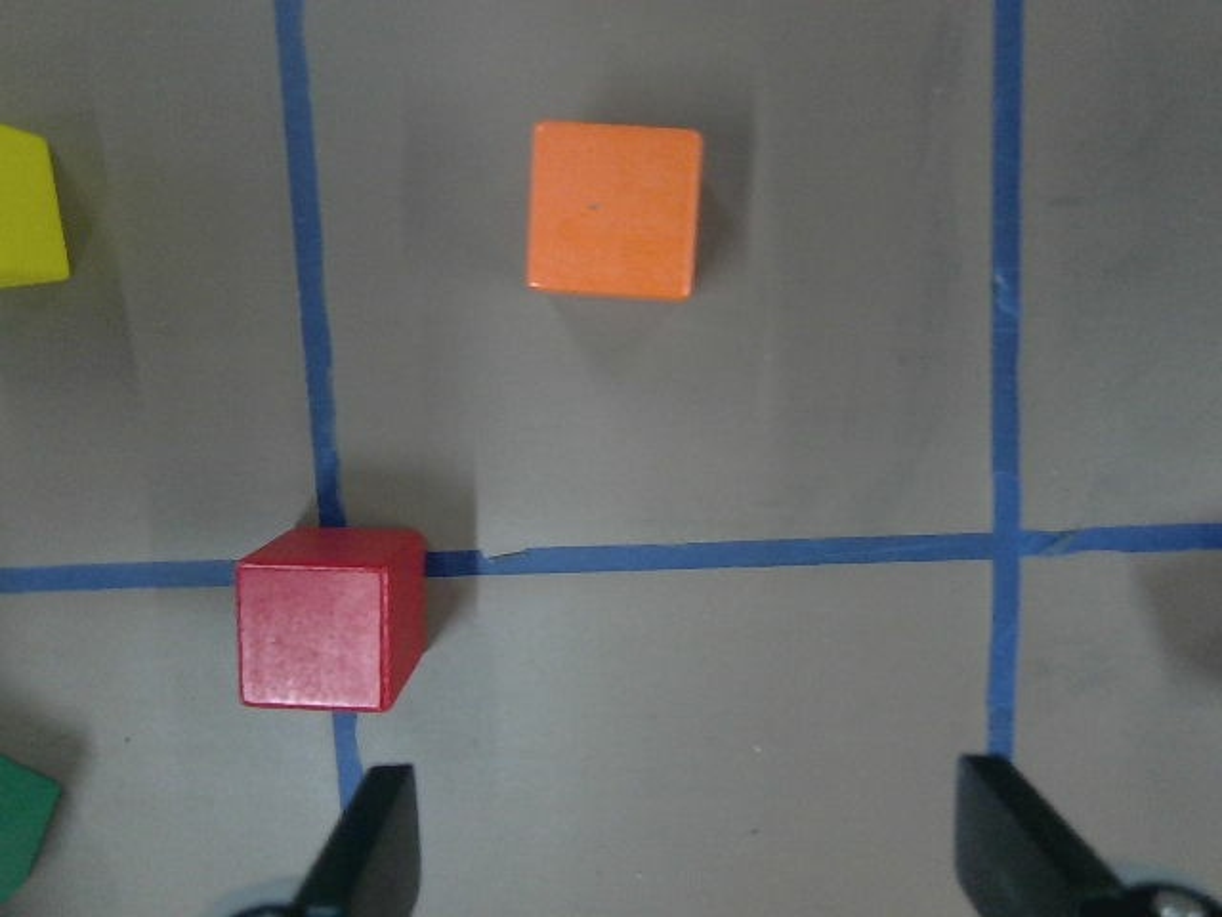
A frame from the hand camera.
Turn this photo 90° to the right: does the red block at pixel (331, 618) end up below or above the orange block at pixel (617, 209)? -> above
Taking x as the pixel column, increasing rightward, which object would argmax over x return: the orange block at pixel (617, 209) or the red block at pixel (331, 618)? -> the orange block
